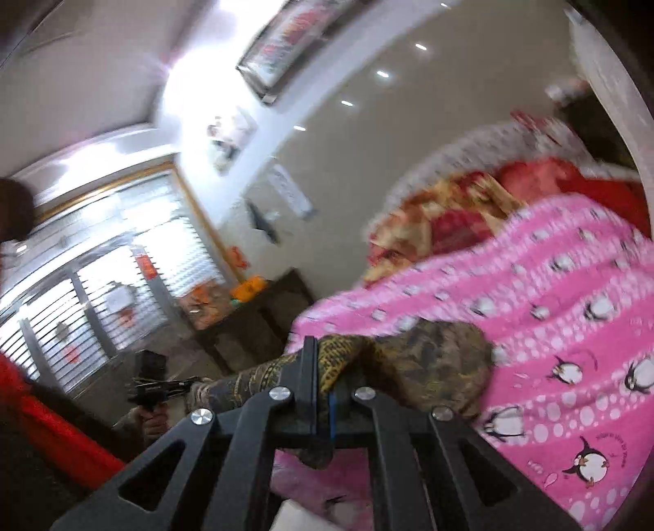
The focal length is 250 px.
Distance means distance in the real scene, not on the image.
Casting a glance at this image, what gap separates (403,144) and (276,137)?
1.00 metres

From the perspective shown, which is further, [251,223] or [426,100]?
[251,223]

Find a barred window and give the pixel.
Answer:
[102,265]

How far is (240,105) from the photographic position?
1.71 m

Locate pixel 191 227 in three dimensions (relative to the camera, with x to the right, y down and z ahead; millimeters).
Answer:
(-1449, -598, 2615)

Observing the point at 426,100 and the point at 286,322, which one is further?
the point at 286,322

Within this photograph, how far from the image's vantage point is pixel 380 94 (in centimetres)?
115.3

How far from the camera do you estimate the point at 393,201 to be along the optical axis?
1.22 m

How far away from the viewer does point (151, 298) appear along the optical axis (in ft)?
7.00

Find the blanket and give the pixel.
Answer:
(572, 310)

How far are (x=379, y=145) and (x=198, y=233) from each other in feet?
7.20

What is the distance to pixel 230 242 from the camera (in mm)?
2648

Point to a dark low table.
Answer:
[254,318]

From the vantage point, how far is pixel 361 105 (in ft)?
4.11

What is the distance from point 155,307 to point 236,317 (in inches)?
42.70

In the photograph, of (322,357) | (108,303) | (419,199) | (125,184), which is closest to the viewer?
(322,357)

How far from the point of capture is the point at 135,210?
7.407 ft

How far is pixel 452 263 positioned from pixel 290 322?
2117 millimetres

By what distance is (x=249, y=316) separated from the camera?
1.87 meters

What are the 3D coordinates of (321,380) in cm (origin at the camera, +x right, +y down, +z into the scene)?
(0.2, 3.8, 8.8)
